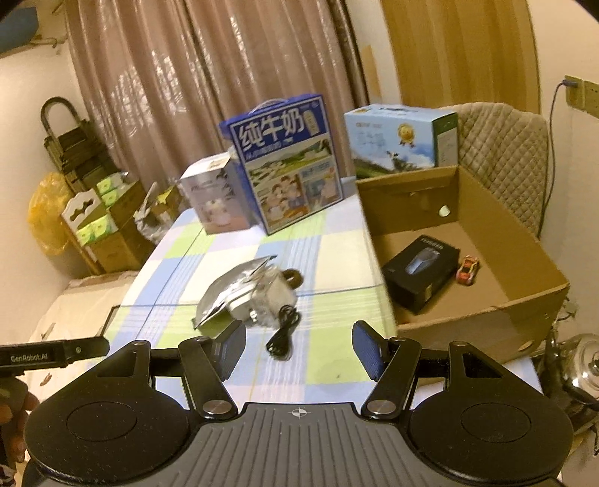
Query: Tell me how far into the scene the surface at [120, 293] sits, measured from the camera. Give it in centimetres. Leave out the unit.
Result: 116.2
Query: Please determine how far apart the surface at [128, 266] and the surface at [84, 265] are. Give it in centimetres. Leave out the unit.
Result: 43.9
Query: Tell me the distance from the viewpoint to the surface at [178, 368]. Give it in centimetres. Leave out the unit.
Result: 8.2
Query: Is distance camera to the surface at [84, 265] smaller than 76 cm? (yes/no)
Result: no
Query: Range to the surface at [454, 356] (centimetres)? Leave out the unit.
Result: 7.4
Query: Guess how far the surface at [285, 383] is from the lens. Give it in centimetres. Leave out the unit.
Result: 36.4
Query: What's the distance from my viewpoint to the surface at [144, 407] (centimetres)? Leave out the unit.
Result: 5.1
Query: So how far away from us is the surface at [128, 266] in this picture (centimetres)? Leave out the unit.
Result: 129.8
